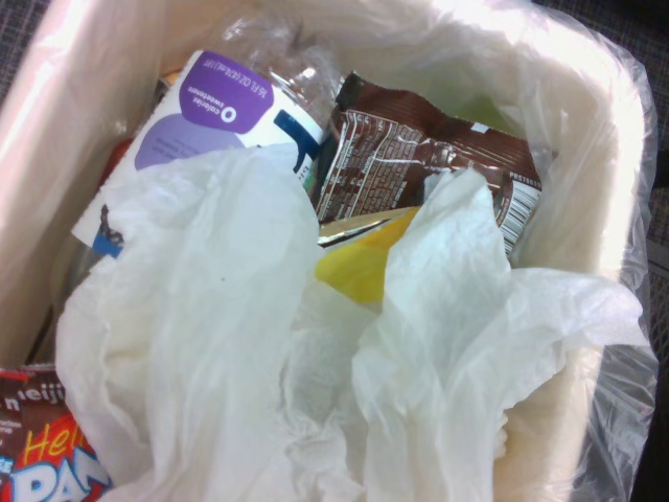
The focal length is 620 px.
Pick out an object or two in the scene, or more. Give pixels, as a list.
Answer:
- purple-labelled pack [209, 116]

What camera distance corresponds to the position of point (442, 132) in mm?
270
